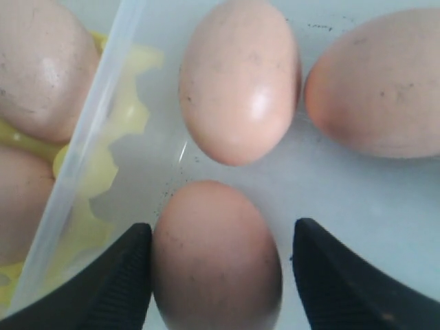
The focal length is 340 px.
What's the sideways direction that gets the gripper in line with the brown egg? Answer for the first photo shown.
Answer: right
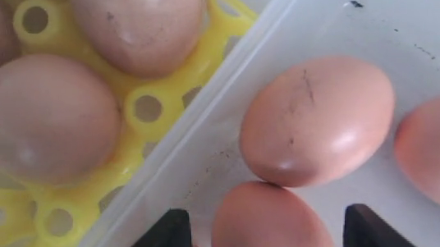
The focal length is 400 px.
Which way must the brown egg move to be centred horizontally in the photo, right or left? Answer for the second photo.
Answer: right
